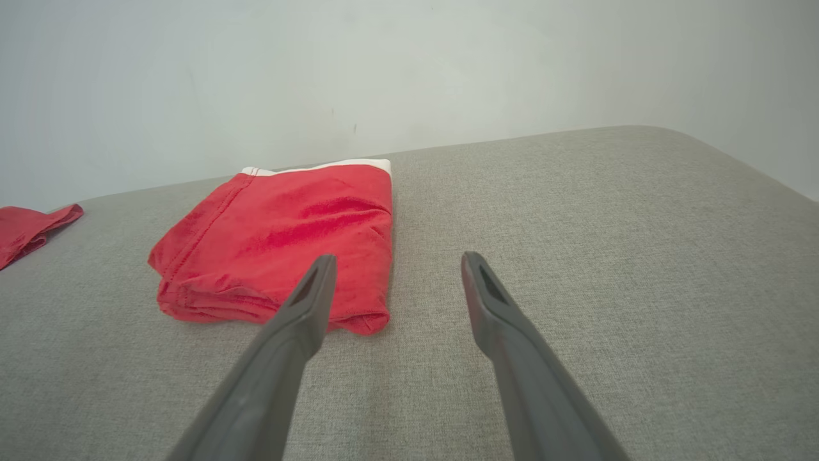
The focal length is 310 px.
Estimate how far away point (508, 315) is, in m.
0.081
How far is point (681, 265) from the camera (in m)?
0.203
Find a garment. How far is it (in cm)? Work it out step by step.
Pixel: (231, 258)
Opposite edges: (160, 240), (391, 247)
Span in pixels = sqrt((391 - 160)**2 + (247 - 240)**2) = 231 px
Actual span ~ 16.7 cm
Distance = focal length * actual span / span in pixels = 310 * 16.7 / 231 = 22.4 cm
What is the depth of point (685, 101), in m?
0.538
